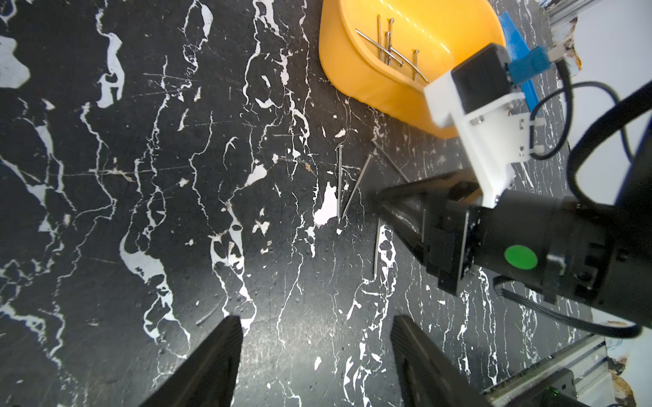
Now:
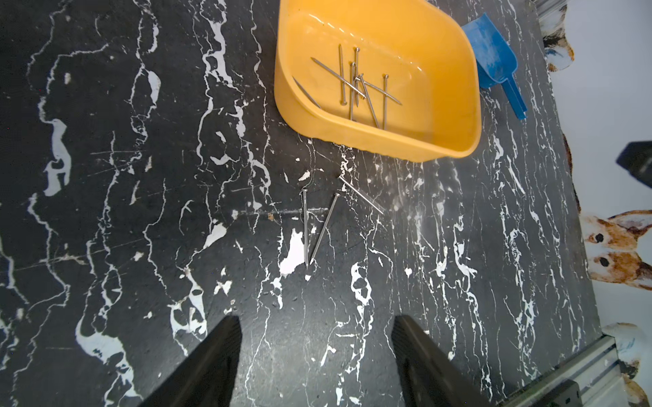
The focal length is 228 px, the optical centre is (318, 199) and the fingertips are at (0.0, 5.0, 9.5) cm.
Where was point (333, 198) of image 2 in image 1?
[365, 159]
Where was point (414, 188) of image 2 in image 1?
[437, 164]
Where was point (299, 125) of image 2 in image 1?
[340, 80]
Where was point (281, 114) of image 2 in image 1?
[323, 68]
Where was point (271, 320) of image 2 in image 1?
[304, 267]
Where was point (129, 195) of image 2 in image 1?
[177, 121]
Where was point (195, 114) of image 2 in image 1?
[243, 55]
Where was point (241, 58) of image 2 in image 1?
[288, 9]
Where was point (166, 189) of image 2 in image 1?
[213, 122]
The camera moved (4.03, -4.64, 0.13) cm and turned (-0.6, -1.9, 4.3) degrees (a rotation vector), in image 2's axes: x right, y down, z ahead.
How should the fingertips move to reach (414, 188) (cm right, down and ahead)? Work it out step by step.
In image 1: (437, 164)
Lens distortion: small
Without the rotation = (437, 164) rotated by (0.6, 1.9, -4.3) degrees = (444, 152)
Shift in y = 152 - 188 = -36 px
Pixels from centre = 152 - 199 = -47 px
Depth = (focal length * move down - pixels from centre * move ahead) / shift = (228 * (-4.64) - (-47) * 0.13) / (-36) = (-1057.92 - (-6.11)) / (-36) = -1051.81 / (-36) = 29.2 cm
Right of the camera ~ 12.3 cm
Down from the camera ~ -1.2 cm
From the fingertips = (right, down, depth) - fingertips = (12.3, -1.2, 29.2) - (0.0, 5.0, 9.5) = (12.3, -6.2, 19.7) cm
Would the fingertips close on that exact spot? no
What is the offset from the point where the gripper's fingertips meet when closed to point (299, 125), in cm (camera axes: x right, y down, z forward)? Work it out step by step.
In image 1: (340, 80)
Lens distortion: small
Without the rotation = (340, 80) rotated by (0.6, 1.9, -4.3) degrees = (339, 75)
Shift in y = 75 - 125 = -50 px
Pixels from centre = 75 - 199 = -124 px
Depth = (focal length * move down - pixels from centre * move ahead) / shift = (228 * (-4.64) - (-124) * 0.13) / (-50) = (-1057.92 - (-16.12)) / (-50) = -1041.8 / (-50) = 20.8 cm
Right of the camera ~ -1.8 cm
Down from the camera ~ -6.3 cm
From the fingertips = (right, down, depth) - fingertips = (-1.8, -6.3, 20.8) - (0.0, 5.0, 9.5) = (-1.8, -11.3, 11.3) cm
Would the fingertips close on that exact spot? no
